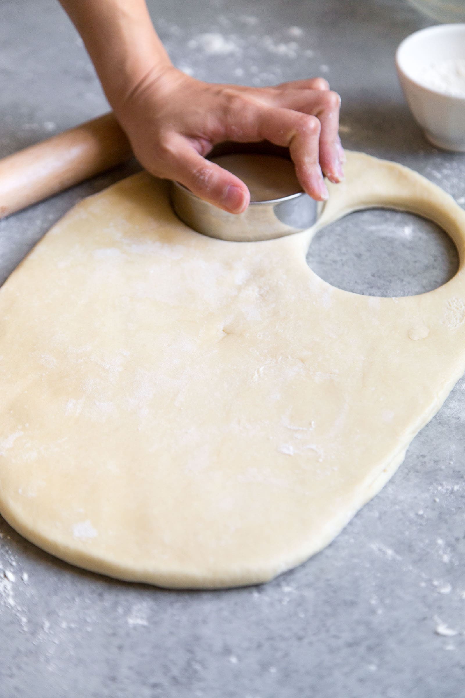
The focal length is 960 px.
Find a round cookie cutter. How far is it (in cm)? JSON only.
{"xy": [256, 211], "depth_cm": 55.9}
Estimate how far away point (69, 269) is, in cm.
56.4
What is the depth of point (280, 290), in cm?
54.4
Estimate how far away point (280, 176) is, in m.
0.577
